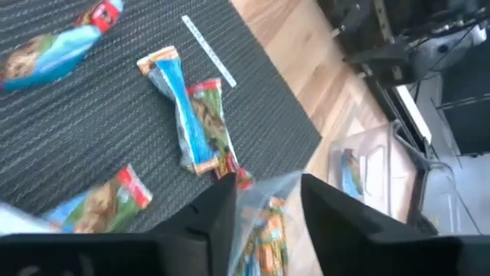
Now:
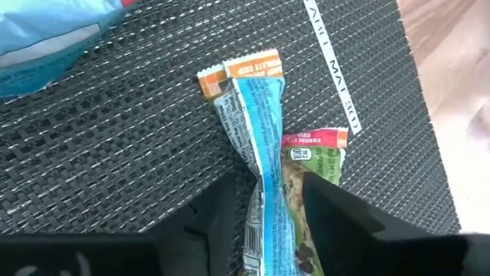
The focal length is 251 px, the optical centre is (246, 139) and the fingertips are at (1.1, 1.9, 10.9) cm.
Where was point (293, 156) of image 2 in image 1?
[195, 96]
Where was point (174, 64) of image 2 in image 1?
[125, 59]
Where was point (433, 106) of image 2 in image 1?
[282, 69]
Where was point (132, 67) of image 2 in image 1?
[104, 63]
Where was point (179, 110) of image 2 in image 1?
[131, 82]
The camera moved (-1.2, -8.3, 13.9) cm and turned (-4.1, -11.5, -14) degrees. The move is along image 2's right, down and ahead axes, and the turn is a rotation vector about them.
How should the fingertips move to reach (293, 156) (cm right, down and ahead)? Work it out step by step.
In image 1: (195, 96)
Lens distortion: small
Corrected for the turn = (195, 96) rotated by (4.1, 11.5, 14) degrees = (259, 73)
Shift in y = 73 − 156 = -83 px
Pixels from centre = 73 − 139 = -66 px
Depth = (focal length × move down − pixels from centre × move ahead) / shift = (251 × (-8.3) − (-66) × 13.9) / (-83) = (-2083.3 − (-917.4)) / (-83) = -1165.9 / (-83) = 14.0 cm
Right of the camera = (x − centre x) × depth / focal length = (293 − 246) × 14.0 / 251 = 2.6 cm
Down from the camera = (y − centre y) × depth / focal length = (156 − 139) × 14.0 / 251 = 0.9 cm
Offset = (right, down, depth) − fingertips = (2.6, 0.9, 14.0) − (1.1, 1.9, 10.9) = (1.5, -1.0, 3.1) cm
Between the fingers? no
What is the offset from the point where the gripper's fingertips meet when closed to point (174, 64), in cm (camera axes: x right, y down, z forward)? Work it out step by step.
In image 1: (125, 59)
Lens distortion: small
Corrected for the turn = (125, 59) rotated by (4.1, 11.5, 14) degrees = (203, 24)
Shift in y = 24 − 64 = -40 px
Pixels from centre = 24 − 139 = -115 px
Depth = (focal length × move down − pixels from centre × move ahead) / shift = (251 × (-8.3) − (-115) × 13.9) / (-40) = (-2083.3 − (-1598.5)) / (-40) = -484.8 / (-40) = 12.1 cm
Right of the camera = (x − centre x) × depth / focal length = (174 − 246) × 12.1 / 251 = -3.5 cm
Down from the camera = (y − centre y) × depth / focal length = (64 − 139) × 12.1 / 251 = -3.6 cm
Offset = (right, down, depth) − fingertips = (-3.5, -3.6, 12.1) − (1.1, 1.9, 10.9) = (-4.6, -5.5, 1.2) cm
Between the fingers? no
